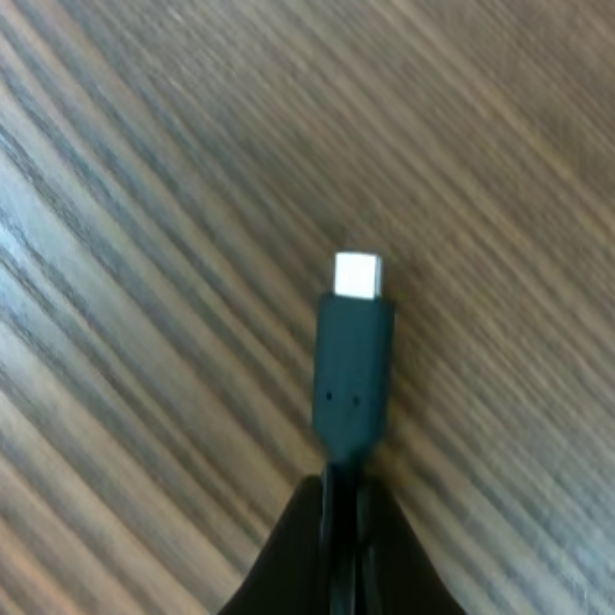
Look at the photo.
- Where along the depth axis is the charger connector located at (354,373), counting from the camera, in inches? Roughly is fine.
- 4 in
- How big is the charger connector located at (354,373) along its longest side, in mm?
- 35 mm
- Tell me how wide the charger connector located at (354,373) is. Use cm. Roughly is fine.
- 1 cm
